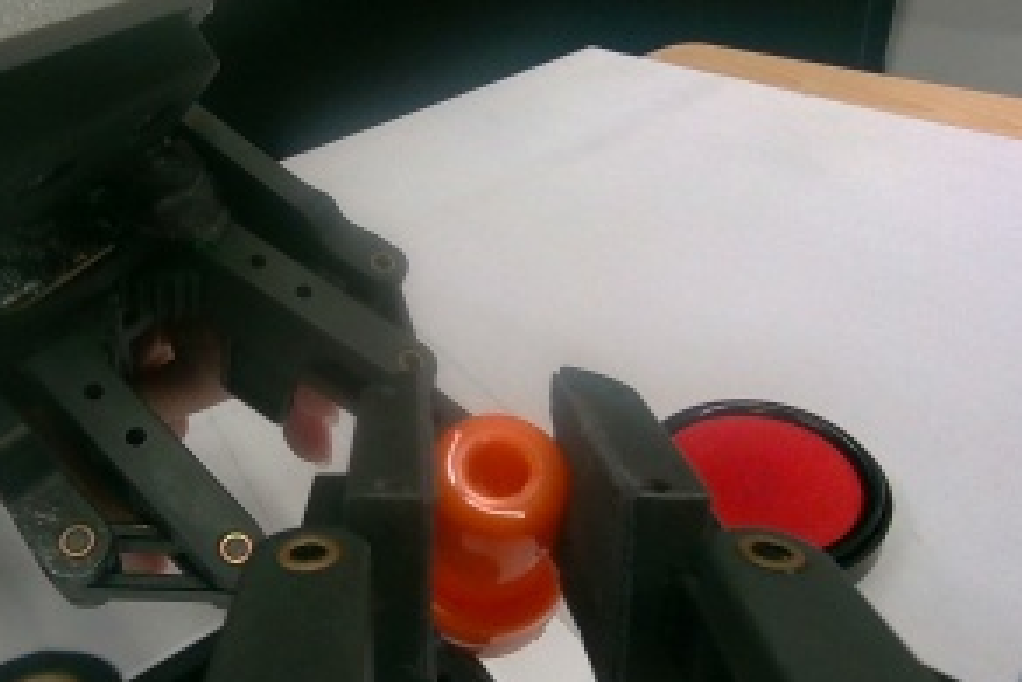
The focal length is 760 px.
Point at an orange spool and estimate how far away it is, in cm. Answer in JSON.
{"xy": [502, 466], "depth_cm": 9.5}
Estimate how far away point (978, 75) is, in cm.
147.2
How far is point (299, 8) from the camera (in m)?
0.645
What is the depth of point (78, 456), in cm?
11.4
